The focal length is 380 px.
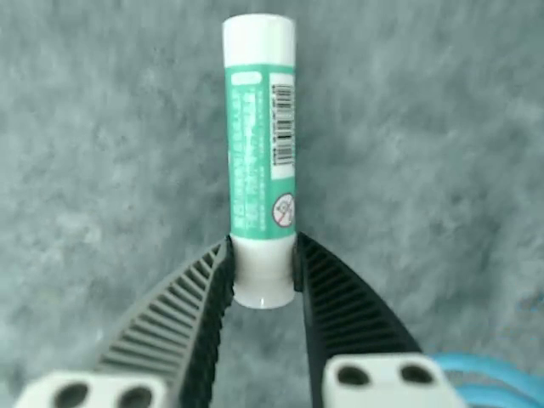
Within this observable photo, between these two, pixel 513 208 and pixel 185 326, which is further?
pixel 513 208

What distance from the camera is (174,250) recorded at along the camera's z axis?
115mm

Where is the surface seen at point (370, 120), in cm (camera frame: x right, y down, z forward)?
(3.0, -2.6, 11.5)

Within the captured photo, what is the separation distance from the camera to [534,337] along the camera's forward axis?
0.129 metres

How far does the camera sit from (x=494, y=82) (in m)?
0.117

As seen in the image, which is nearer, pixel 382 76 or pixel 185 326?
pixel 185 326

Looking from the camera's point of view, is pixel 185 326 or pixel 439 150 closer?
pixel 185 326

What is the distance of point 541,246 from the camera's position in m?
0.125

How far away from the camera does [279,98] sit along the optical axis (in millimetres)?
100

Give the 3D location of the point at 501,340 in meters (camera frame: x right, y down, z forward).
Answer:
(0.077, 0.045, 0.128)

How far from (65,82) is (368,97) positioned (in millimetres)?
86

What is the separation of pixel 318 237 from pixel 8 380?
105 millimetres

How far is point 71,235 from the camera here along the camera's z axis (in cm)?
11.2

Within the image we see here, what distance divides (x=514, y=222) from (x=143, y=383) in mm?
117

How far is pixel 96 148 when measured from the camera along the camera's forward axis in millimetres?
110

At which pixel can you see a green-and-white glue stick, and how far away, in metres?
[259, 170], 0.103 metres

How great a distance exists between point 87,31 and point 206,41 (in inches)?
1.27

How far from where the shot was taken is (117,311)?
116 mm
